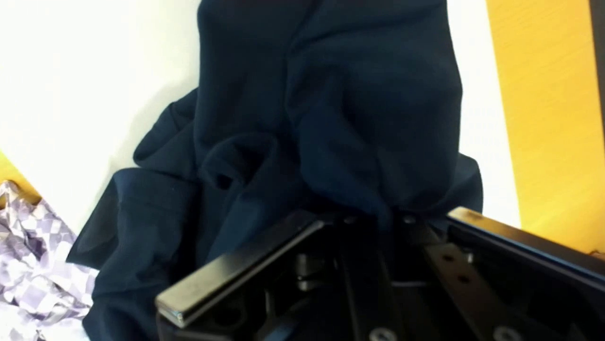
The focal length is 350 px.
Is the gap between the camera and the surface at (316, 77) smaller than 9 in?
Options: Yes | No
Yes

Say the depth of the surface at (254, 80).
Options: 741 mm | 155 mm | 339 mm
155 mm

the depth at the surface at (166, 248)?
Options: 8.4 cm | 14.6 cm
14.6 cm

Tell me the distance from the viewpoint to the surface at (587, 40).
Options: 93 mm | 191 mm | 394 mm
394 mm

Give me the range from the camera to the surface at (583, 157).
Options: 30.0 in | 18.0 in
18.0 in

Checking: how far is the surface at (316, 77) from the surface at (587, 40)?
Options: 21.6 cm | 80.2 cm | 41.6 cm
41.6 cm

